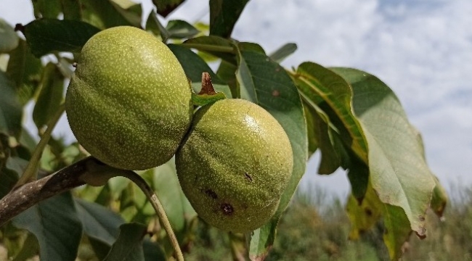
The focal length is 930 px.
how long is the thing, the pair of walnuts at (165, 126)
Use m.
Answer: Approx. 0.079 m
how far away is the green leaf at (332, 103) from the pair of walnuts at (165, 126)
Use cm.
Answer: Approx. 10.0 cm
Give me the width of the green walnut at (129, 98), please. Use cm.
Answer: Approx. 4.0 cm
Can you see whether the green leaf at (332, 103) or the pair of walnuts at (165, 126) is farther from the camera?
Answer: The green leaf
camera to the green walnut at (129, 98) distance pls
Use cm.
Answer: Approx. 29.8 cm
